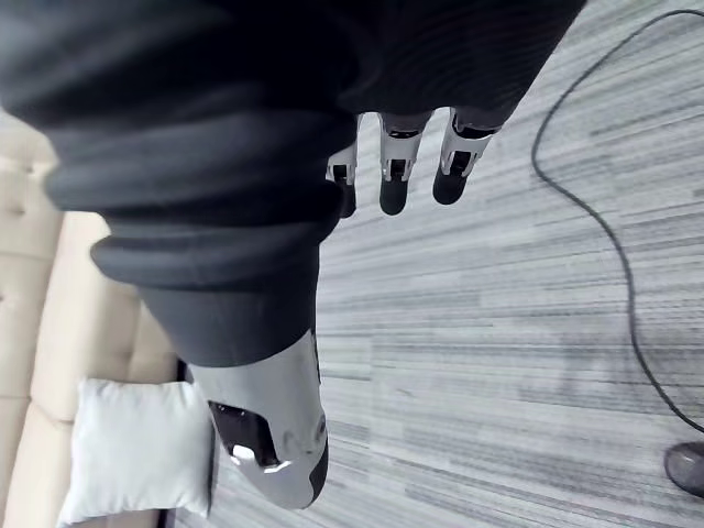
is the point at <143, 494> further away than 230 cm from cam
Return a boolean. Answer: false
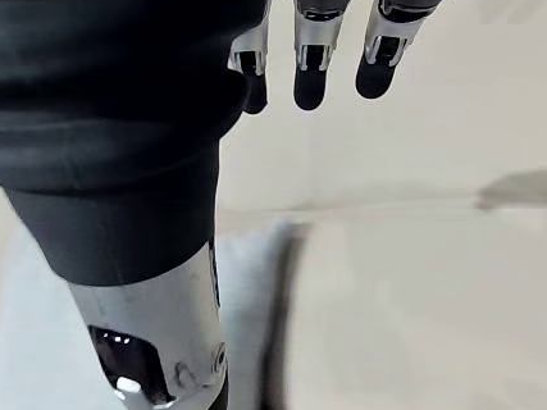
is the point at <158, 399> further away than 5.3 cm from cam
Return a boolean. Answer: true
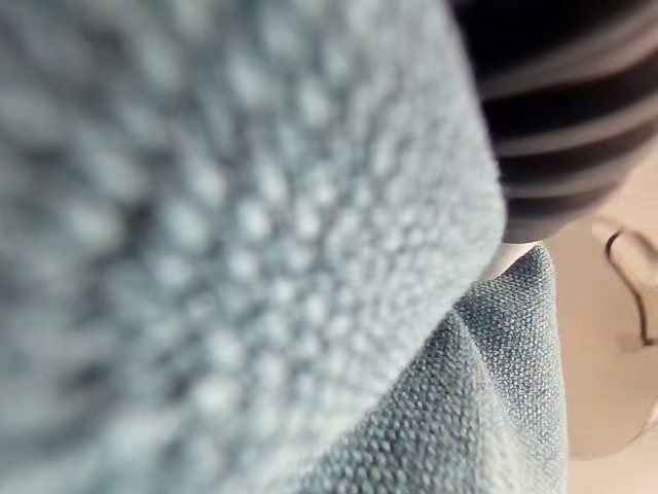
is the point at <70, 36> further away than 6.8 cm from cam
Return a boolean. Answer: false
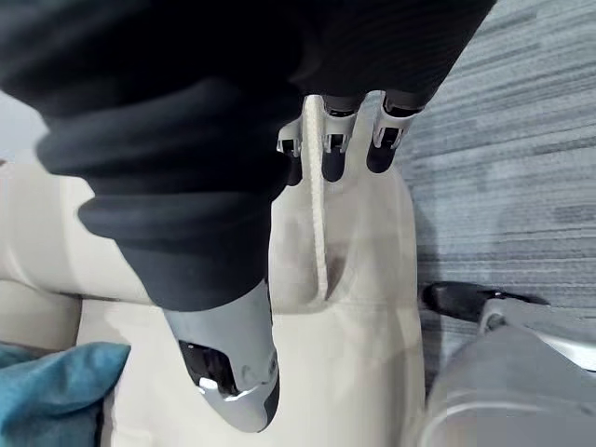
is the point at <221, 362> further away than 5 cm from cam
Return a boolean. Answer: true
